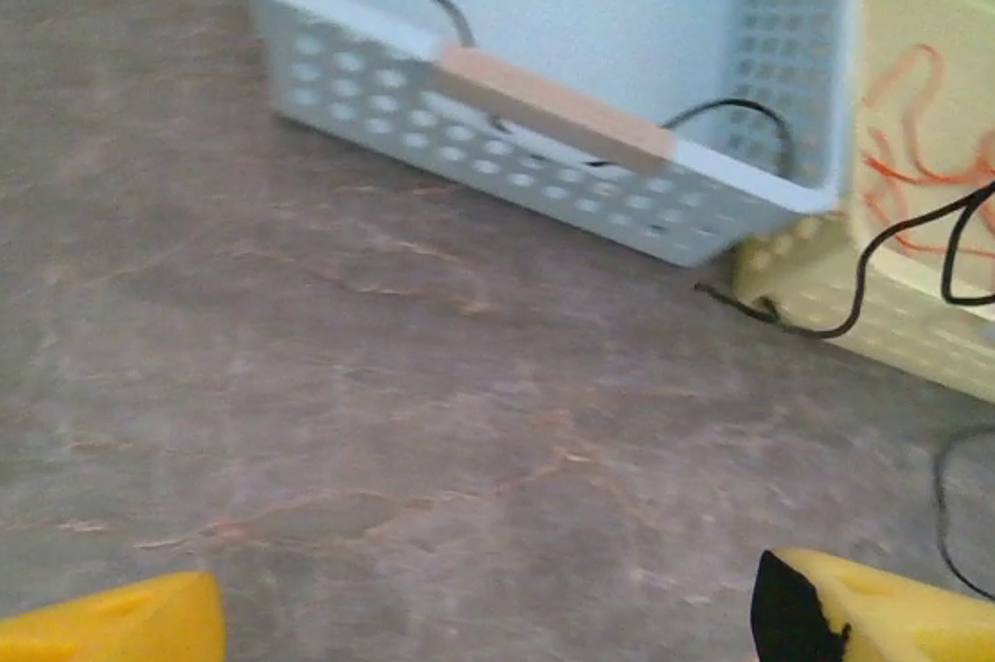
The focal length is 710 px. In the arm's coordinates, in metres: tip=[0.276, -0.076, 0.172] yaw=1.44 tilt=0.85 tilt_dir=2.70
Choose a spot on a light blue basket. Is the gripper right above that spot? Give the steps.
Light blue basket: pixel (652, 2)
Going straight down, the gripper lands at: (339, 585)
Offset right in the picture ≈ 0.141 m
Offset up in the picture ≈ 0.277 m
Picture right, in the arm's axes = (cos(yaw), sin(yaw)) = (cos(1.44), sin(1.44)) = (0.130, 0.991)
Picture up, in the arm's axes = (-sin(yaw), cos(yaw)) = (-0.991, 0.130)
Move = offset right × picture right + offset up × picture up = 0.141 × (0.130, 0.991) + 0.277 × (-0.991, 0.130) = (-0.256, 0.176) m
Target = tip + move = (0.276, -0.076) + (-0.256, 0.176) = (0.020, 0.100) m
Distance to move = √((-0.256)² + 0.176²) = 0.311 m
Lined up (within 0.02 m)? 0.311 ≥ 0.02, so no
